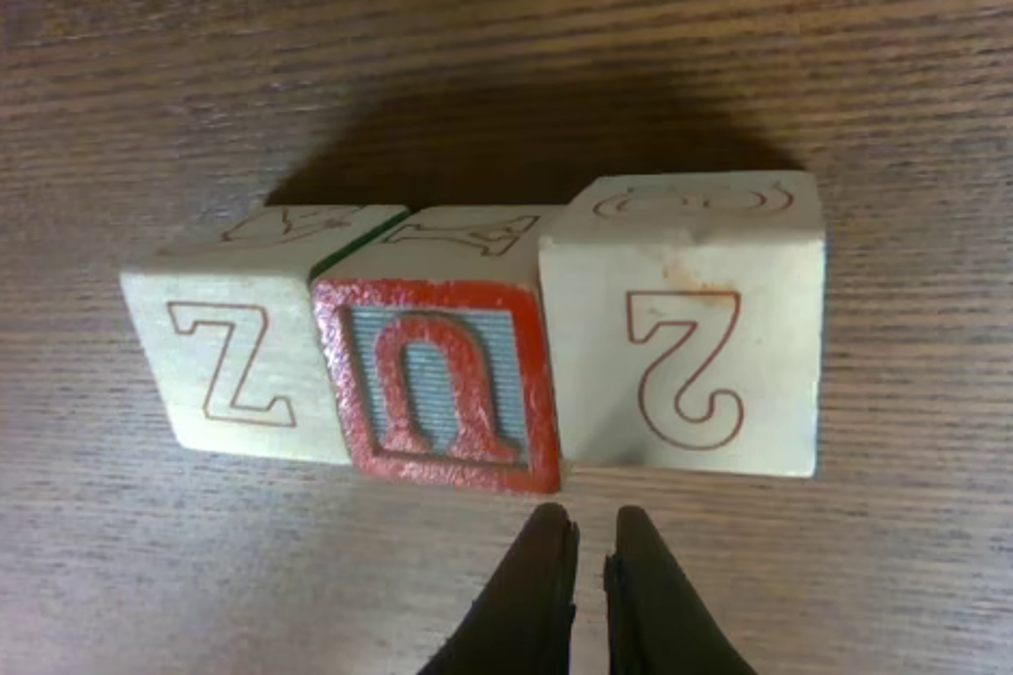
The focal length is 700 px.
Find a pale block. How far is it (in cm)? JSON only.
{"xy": [682, 253], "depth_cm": 7.2}
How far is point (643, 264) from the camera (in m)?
0.07
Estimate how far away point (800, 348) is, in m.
0.07
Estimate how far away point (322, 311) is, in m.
0.09
